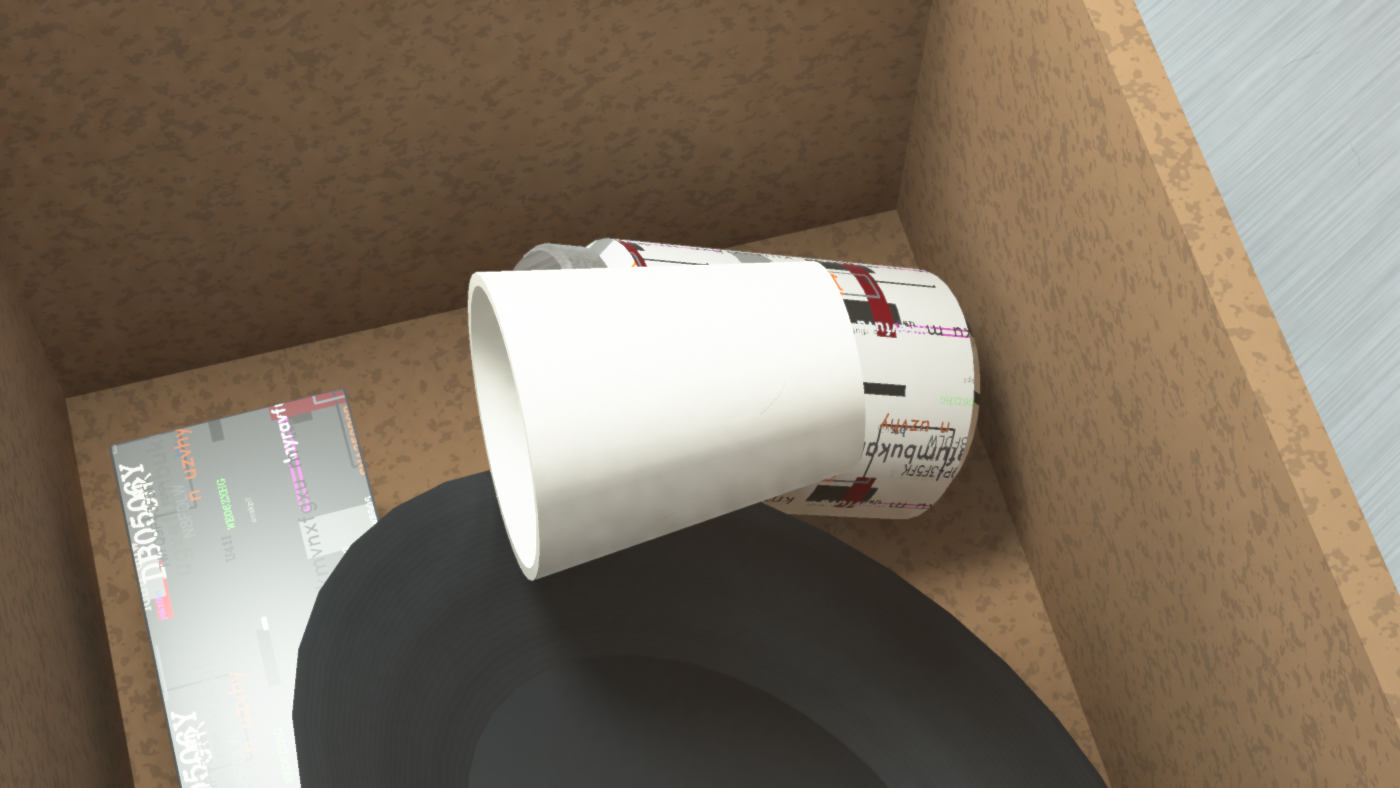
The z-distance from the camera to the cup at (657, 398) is 54.9 centimetres.
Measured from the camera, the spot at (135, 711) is 72.5 centimetres away.
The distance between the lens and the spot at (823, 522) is 75.9 centimetres.
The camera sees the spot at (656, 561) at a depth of 62.9 centimetres.
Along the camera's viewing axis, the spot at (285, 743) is 64.1 centimetres out.
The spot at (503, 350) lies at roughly 60.2 centimetres from the camera.
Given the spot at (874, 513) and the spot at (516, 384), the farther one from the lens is the spot at (874, 513).
